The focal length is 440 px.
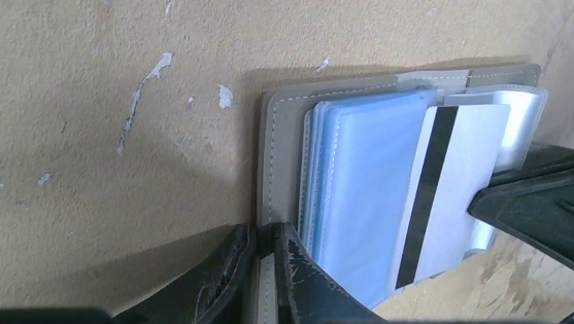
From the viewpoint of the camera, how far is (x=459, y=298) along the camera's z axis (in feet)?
0.860

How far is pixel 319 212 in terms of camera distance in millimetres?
149

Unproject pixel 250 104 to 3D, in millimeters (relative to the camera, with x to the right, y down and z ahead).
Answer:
(-11, -18, 138)

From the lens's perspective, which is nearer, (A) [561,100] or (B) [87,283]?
(B) [87,283]

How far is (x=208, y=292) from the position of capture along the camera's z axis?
8.5 centimetres

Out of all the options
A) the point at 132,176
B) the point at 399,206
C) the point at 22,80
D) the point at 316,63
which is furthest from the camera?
the point at 399,206

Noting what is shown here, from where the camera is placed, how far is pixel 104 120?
0.375ft

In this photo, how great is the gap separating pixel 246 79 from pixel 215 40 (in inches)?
0.61

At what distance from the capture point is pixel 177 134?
127mm

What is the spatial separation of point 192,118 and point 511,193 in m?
0.149

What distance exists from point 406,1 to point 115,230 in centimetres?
12.6

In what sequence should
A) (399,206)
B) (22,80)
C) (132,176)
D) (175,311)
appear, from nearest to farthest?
(175,311)
(22,80)
(132,176)
(399,206)

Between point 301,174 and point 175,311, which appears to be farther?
point 301,174

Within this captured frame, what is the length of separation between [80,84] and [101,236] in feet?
0.140

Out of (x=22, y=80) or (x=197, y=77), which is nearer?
(x=22, y=80)

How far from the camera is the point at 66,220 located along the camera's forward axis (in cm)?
11.7

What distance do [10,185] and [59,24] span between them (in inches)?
1.60

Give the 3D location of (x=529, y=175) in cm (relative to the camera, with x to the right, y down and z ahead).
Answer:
(11.0, 0.6, 20.1)

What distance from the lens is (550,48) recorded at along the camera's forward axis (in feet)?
0.747

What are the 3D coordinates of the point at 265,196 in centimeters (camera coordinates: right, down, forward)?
(-0.7, 1.2, 14.6)

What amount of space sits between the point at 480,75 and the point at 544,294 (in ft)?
0.757

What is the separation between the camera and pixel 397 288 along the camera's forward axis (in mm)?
197

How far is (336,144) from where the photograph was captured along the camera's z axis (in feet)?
0.460
